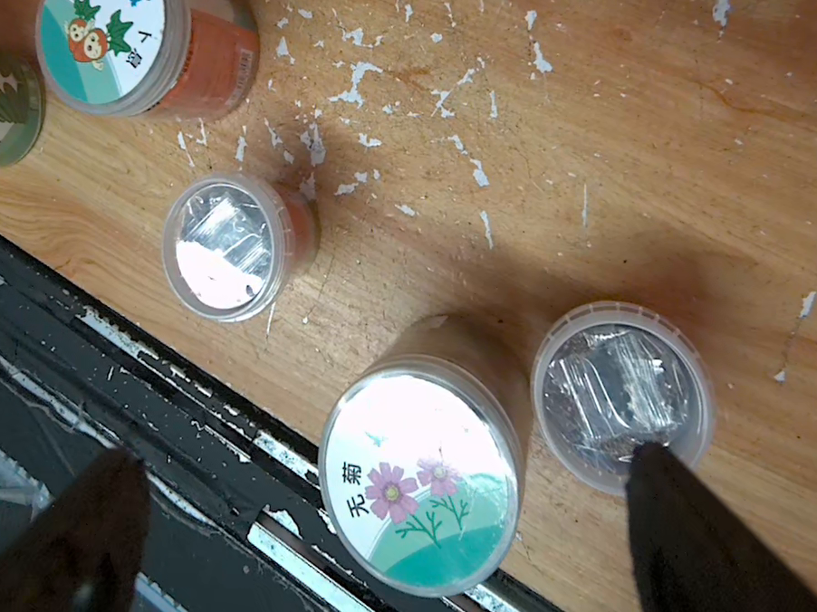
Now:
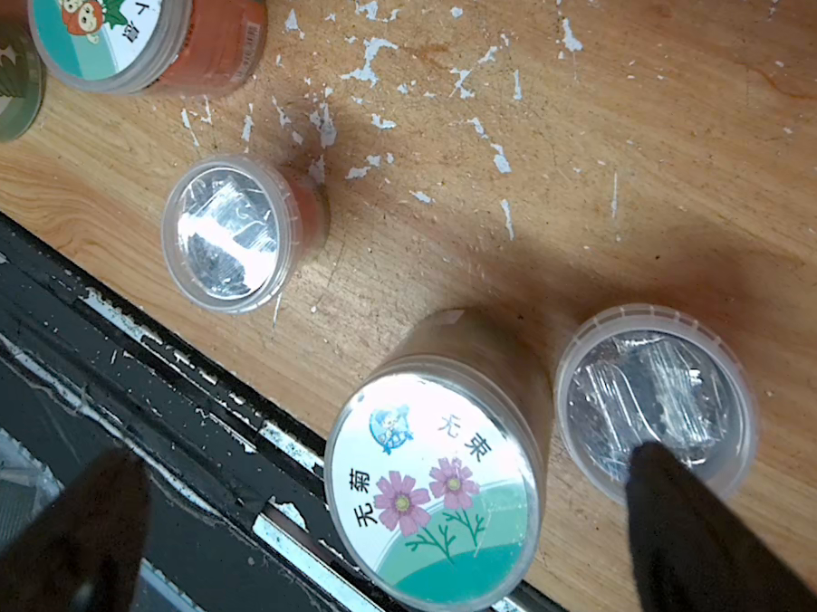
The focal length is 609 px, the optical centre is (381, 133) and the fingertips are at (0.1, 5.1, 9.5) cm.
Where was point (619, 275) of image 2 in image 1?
[590, 279]
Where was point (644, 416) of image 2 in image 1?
[613, 405]
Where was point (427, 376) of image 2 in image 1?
[413, 371]
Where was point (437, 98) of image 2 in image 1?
[420, 117]
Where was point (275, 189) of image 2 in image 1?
[270, 203]
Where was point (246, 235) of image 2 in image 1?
[242, 248]
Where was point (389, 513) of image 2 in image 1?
[379, 503]
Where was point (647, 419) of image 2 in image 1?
[616, 407]
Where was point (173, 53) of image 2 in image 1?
[173, 79]
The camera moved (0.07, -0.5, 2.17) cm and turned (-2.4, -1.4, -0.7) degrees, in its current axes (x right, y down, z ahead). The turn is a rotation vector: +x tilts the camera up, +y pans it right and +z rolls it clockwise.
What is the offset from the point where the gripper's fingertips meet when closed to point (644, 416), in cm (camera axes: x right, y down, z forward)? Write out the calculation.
Match in image 1: (613, 405)
Lens distortion: small
Corrected for the turn = (613, 405) rotated by (2.4, 1.4, 0.7) degrees = (623, 380)
Shift in y = 380 - 416 = -36 px
Pixels from centre = 380 - 133 = 247 px
Depth = (focal length * move down - pixels from centre * move ahead) / shift = (609 * (-0.5) - 247 * 2.17) / (-36) = (-304.5 - 535.99) / (-36) = -840.49 / (-36) = 23.3 cm
Right of the camera ≈ 10.1 cm
Down from the camera ≈ 10.1 cm
From the fingertips = (right, down, depth) - fingertips = (10.1, 10.1, 23.3) - (0.1, 5.1, 9.5) = (10.0, 5.0, 13.8) cm
Between the fingers? no
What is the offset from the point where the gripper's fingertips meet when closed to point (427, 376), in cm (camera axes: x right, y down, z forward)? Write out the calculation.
Match in image 1: (413, 371)
Lens distortion: small
Corrected for the turn = (413, 371) rotated by (2.4, 1.4, 0.7) degrees = (425, 343)
Shift in y = 343 - 376 = -33 px
Pixels from centre = 343 - 133 = 210 px
Depth = (focal length * move down - pixels from centre * move ahead) / shift = (609 * (-0.5) - 210 * 2.17) / (-33) = (-304.5 - 455.7) / (-33) = -760.2 / (-33) = 23.0 cm
Right of the camera ≈ 1.7 cm
Down from the camera ≈ 8.6 cm
From the fingertips = (right, down, depth) - fingertips = (1.7, 8.6, 23.0) - (0.1, 5.1, 9.5) = (1.6, 3.5, 13.5) cm
Between the fingers? no
